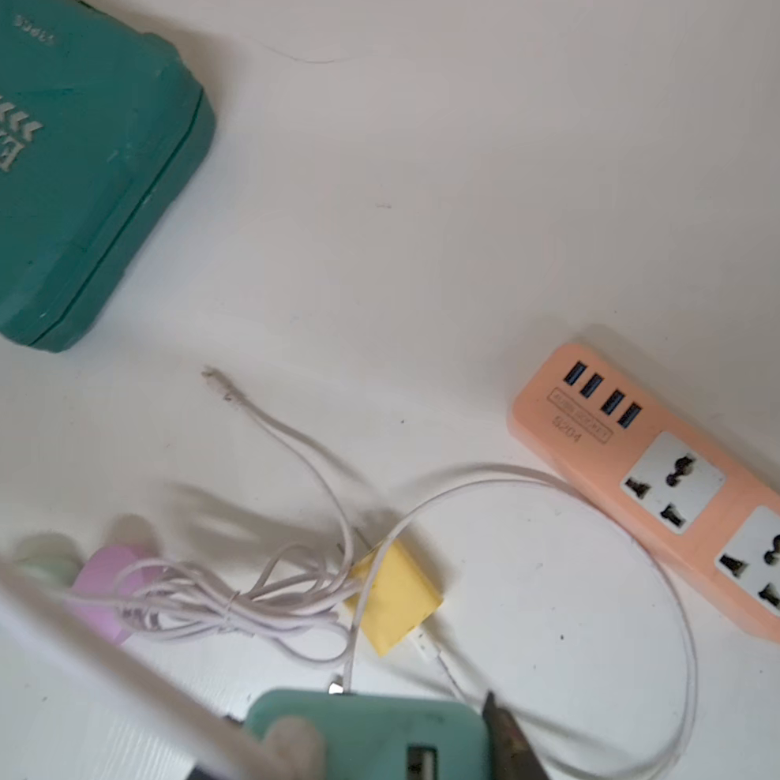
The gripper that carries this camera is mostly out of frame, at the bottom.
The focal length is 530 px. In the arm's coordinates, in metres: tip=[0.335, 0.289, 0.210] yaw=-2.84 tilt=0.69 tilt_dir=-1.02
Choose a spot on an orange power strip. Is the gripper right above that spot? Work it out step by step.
Orange power strip: at (680, 489)
Where the gripper would land: (356, 749)
Error right in the picture: about 0.119 m
Error up in the picture: about 0.063 m
Picture right, in the arm's axes = (cos(yaw), sin(yaw)) = (cos(-2.84), sin(-2.84)) = (-0.955, -0.297)
Picture up, in the arm's axes = (-sin(yaw), cos(yaw)) = (0.297, -0.955)
Move = error right * picture right + error up * picture up = 0.119 * (-0.955, -0.297) + 0.063 * (0.297, -0.955) = (-0.095, -0.096) m
Goal = tip + move = (0.335, 0.289) + (-0.095, -0.096) = (0.240, 0.193) m
Distance to move = sqrt((-0.095)^2 + (-0.096)^2) = 0.135 m
Lined up (within 0.02 m)? 0.135 >= 0.02, so no
